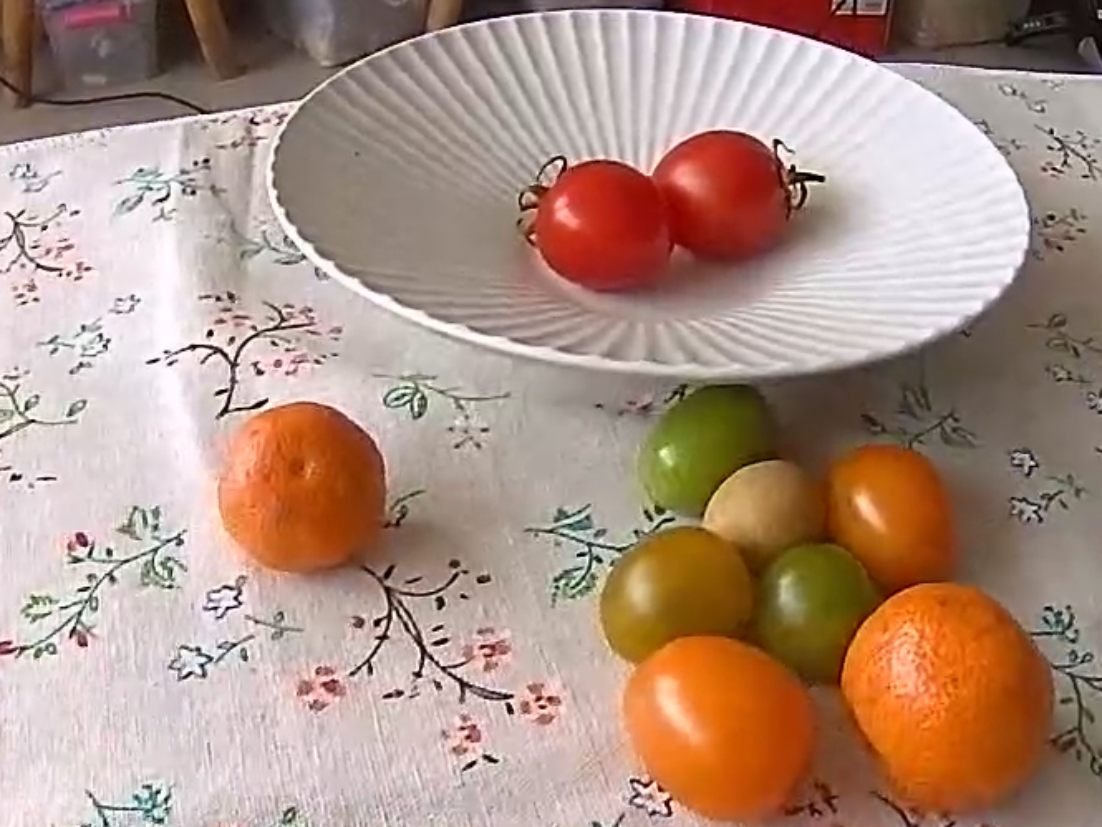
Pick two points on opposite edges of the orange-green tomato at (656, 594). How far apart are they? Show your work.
Actual span ≈ 3.1 cm
Edges: (598, 610), (748, 569)
Apparent span = √((748 − 598)² + (610 − 569)²) = 156 px
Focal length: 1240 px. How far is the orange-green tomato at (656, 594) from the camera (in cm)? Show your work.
Distance from the camera = focal length × actual span / apparent span = 1240 × 3.1 / 156 = 24.6 cm
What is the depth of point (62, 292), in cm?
33.7
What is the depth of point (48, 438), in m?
0.29
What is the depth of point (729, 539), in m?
0.26
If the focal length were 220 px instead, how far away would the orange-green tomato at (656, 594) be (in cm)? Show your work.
Distance from the camera = focal length × actual span / apparent span = 220 × 3.1 / 156 = 4.4 cm
